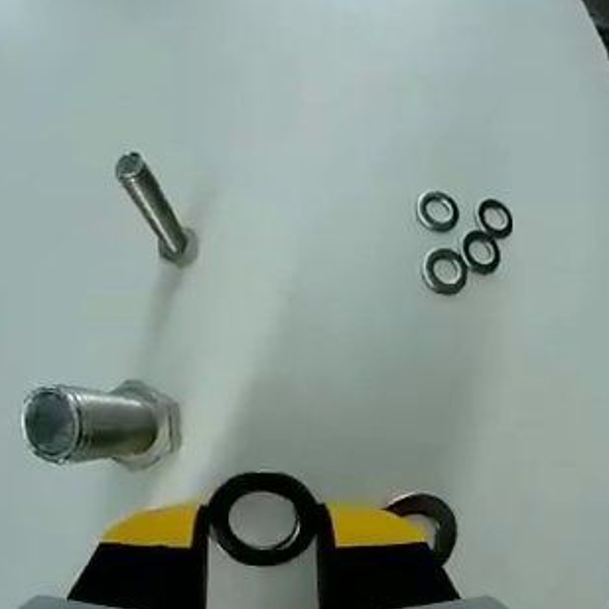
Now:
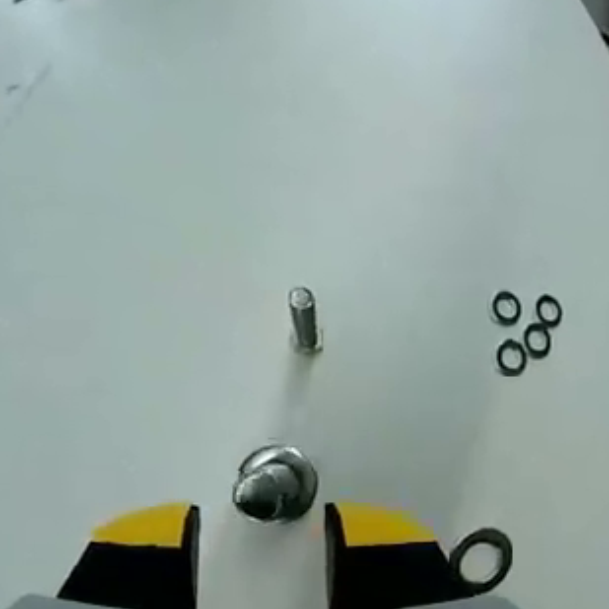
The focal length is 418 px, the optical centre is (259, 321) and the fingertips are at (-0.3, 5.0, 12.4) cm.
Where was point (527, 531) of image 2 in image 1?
[471, 492]
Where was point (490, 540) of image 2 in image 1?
[428, 513]
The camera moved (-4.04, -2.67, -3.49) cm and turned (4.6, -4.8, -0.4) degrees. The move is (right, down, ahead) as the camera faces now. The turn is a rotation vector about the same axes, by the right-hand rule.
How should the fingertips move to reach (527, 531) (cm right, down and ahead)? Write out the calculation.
In image 1: (471, 492)
Lens distortion: too large to triangulate
Depth ≈ 15.9 cm
Right of the camera ≈ 13.6 cm
Down from the camera ≈ 10.6 cm
Offset = (right, down, depth) − fingertips = (13.6, 10.6, 15.9) − (-0.3, 5.0, 12.4) = (13.9, 5.6, 3.5) cm
Between the fingers? no
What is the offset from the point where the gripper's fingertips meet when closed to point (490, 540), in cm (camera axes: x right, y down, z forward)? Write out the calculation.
In image 1: (428, 513)
Lens distortion: too large to triangulate
Depth ≈ 16.1 cm
Right of the camera ≈ 11.4 cm
Down from the camera ≈ 10.8 cm
Offset = (right, down, depth) − fingertips = (11.4, 10.8, 16.1) − (-0.3, 5.0, 12.4) = (11.7, 5.8, 3.7) cm
Between the fingers? no
